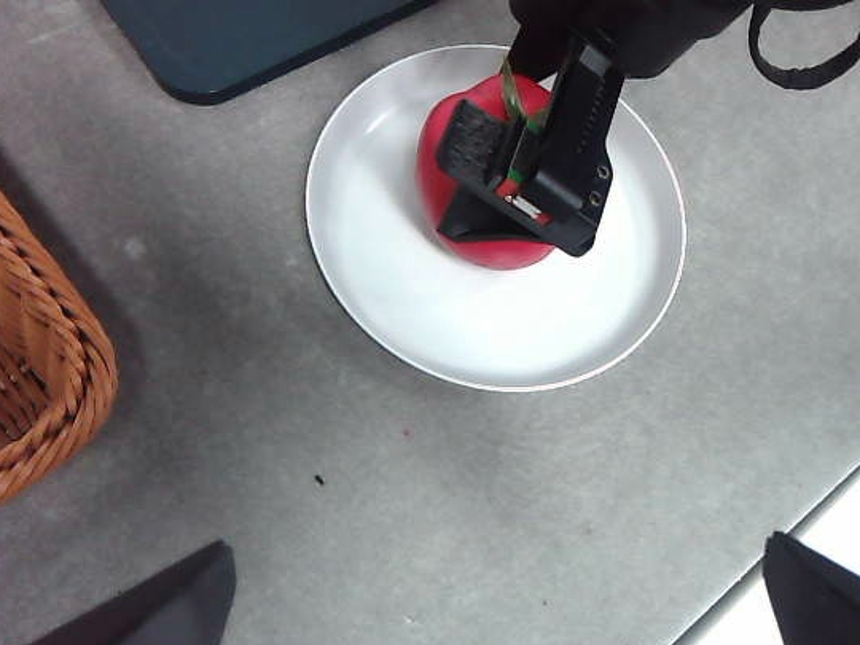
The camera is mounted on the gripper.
**In the picture, would the wicker basket located at [50, 378] be moved right or left to get to the tomato located at [516, 254]?**
right

**With respect to the plate located at [545, 325], is the wicker basket located at [50, 378] on the right or the left as seen in the photo?**
left

**To land on the wicker basket located at [50, 378], should the tomato located at [516, 254] move up or down on screen?**
down

